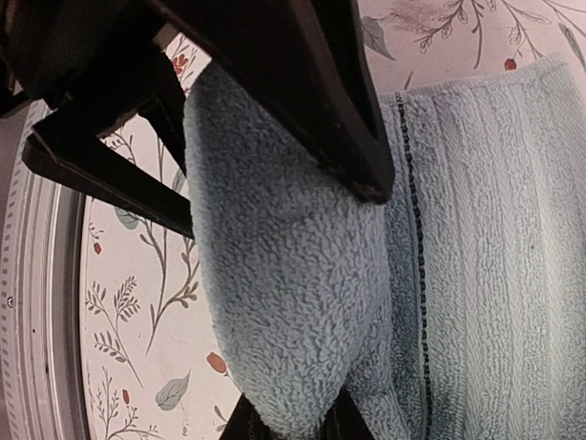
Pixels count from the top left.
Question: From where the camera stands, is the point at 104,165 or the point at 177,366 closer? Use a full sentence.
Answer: Checking the point at 104,165 against the point at 177,366, the one with less depth is the point at 104,165.

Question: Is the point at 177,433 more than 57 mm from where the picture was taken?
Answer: Yes.

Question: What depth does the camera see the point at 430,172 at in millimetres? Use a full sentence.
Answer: The point at 430,172 lies at roughly 108 mm from the camera.

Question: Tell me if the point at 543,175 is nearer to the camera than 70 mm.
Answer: No.

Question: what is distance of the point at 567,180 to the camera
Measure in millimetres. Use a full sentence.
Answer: The depth of the point at 567,180 is 88 mm.

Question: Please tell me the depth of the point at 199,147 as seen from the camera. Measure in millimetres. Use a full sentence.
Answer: The point at 199,147 appears at a camera distance of 79 mm.

